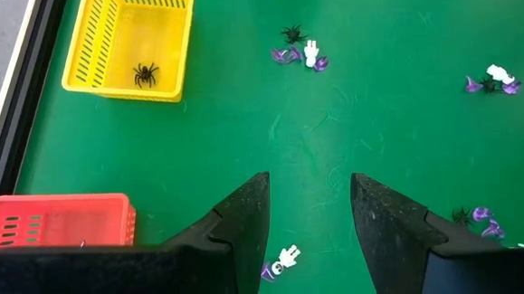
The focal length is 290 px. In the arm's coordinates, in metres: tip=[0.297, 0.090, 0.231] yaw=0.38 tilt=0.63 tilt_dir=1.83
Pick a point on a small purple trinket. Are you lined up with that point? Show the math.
Small purple trinket: pixel (482, 213)
Spot straight below the gripper: (276, 207)
Gap right in the picture: about 0.260 m
Gap up in the picture: about -0.007 m
Picture right, in the arm's axes = (cos(yaw), sin(yaw)) = (cos(0.38), sin(0.38)) = (0.929, 0.371)
Picture up, in the arm's axes = (-sin(yaw), cos(yaw)) = (-0.371, 0.929)
Move = gap right * picture right + gap up * picture up = 0.260 * (0.929, 0.371) + (-0.007) * (-0.371, 0.929) = (0.244, 0.090) m
New position = tip + move = (0.297, 0.090) + (0.244, 0.090) = (0.541, 0.180) m
Distance to move = sqrt(0.244^2 + 0.090^2) = 0.260 m
Lined up (within 0.02 m)? 0.260 >= 0.02, so no
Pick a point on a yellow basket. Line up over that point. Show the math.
Yellow basket: pixel (134, 14)
Spot straight below the gripper: (276, 207)
Gap right in the picture: about -0.182 m
Gap up in the picture: about 0.233 m
Picture right, in the arm's axes = (cos(yaw), sin(yaw)) = (cos(0.38), sin(0.38)) = (0.929, 0.371)
Picture up, in the arm's axes = (-sin(yaw), cos(yaw)) = (-0.371, 0.929)
Move = gap right * picture right + gap up * picture up = -0.182 * (0.929, 0.371) + 0.233 * (-0.371, 0.929) = (-0.256, 0.149) m
New position = tip + move = (0.297, 0.090) + (-0.256, 0.149) = (0.041, 0.239) m
Distance to move = sqrt((-0.256)^2 + 0.149^2) = 0.296 m
Already lined up (within 0.02 m)? 0.296 >= 0.02, so no
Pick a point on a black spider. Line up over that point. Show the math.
Black spider: pixel (144, 72)
Spot straight below the gripper: (276, 207)
Gap right in the picture: about -0.161 m
Gap up in the picture: about 0.155 m
Picture right, in the arm's axes = (cos(yaw), sin(yaw)) = (cos(0.38), sin(0.38)) = (0.929, 0.371)
Picture up, in the arm's axes = (-sin(yaw), cos(yaw)) = (-0.371, 0.929)
Move = gap right * picture right + gap up * picture up = -0.161 * (0.929, 0.371) + 0.155 * (-0.371, 0.929) = (-0.207, 0.084) m
New position = tip + move = (0.297, 0.090) + (-0.207, 0.084) = (0.090, 0.174) m
Distance to move = sqrt((-0.207)^2 + 0.084^2) = 0.223 m
Already lined up (within 0.02 m)? 0.223 >= 0.02, so no
